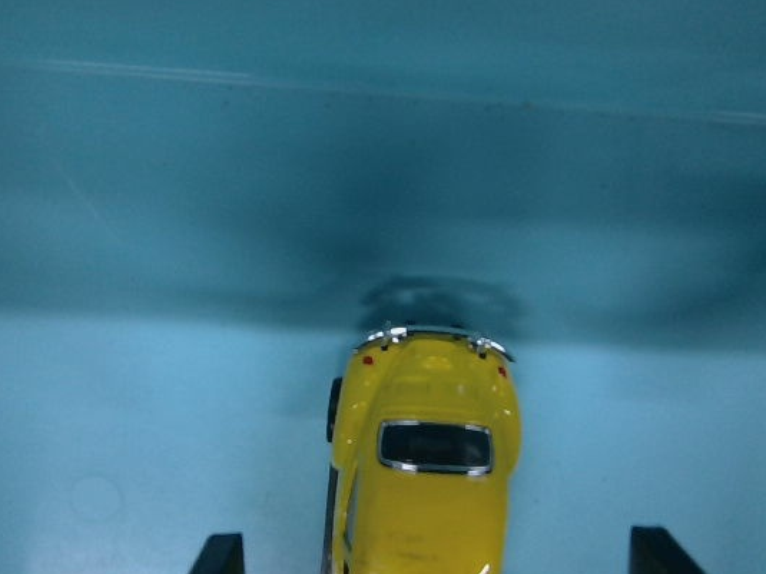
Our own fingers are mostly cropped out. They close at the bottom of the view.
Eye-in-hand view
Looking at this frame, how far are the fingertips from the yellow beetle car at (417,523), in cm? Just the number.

2.6

